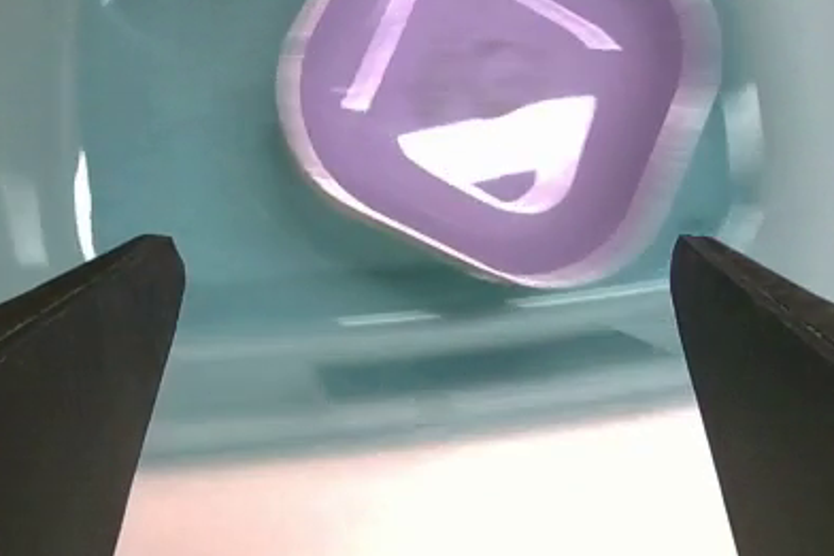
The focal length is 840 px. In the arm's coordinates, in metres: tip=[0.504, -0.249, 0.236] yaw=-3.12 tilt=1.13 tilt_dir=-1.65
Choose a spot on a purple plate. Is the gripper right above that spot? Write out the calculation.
Purple plate: pixel (498, 75)
Spot straight below the gripper: (338, 313)
Offset right in the image ~ 0.058 m
Offset up in the image ~ 0.093 m
Image right, in the arm's axes = (cos(yaw), sin(yaw)) = (cos(-3.12), sin(-3.12)) = (-1.000, -0.022)
Image up, in the arm's axes = (-sin(yaw), cos(yaw)) = (0.022, -1.000)
Move = offset right * image right + offset up * image up = 0.058 * (-1.000, -0.022) + 0.093 * (0.022, -1.000) = (-0.056, -0.094) m
New position = tip + move = (0.504, -0.249) + (-0.056, -0.094) = (0.448, -0.343) m
Distance to move = sqrt((-0.056)**2 + (-0.094)**2) = 0.109 m
Lined up (within 0.02 m)? 0.109 >= 0.02, so no
